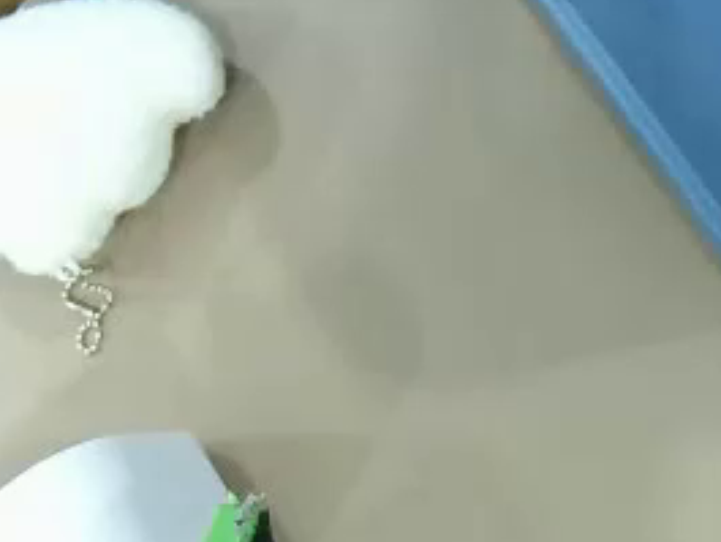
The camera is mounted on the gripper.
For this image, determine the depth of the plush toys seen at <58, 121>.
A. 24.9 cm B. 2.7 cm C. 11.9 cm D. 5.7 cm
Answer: A
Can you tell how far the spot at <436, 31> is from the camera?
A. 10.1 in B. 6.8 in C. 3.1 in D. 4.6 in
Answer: A
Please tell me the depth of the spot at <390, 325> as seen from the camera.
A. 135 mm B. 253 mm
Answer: B
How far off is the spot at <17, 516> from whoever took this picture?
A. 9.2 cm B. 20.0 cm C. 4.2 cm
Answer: B
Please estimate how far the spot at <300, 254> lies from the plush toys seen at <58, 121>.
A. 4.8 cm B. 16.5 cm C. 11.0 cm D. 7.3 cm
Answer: D
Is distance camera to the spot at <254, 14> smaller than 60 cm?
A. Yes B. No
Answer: A
